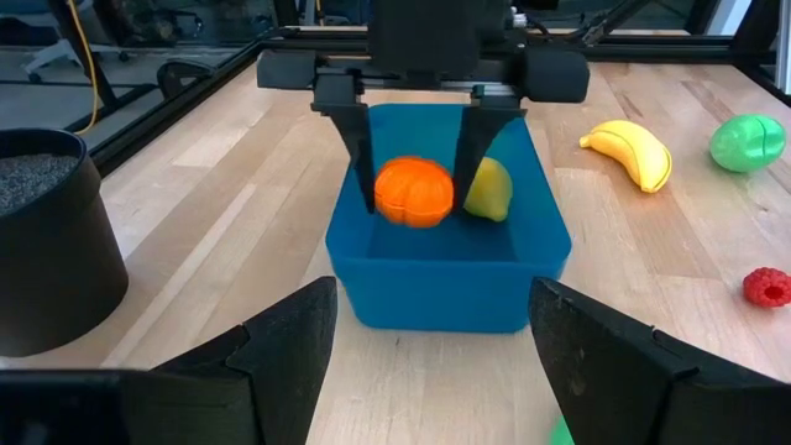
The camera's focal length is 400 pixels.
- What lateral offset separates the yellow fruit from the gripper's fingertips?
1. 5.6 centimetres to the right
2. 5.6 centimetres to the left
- 1
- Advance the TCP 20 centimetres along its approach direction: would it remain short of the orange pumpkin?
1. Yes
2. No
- 2
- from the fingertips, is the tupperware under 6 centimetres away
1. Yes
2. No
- 2
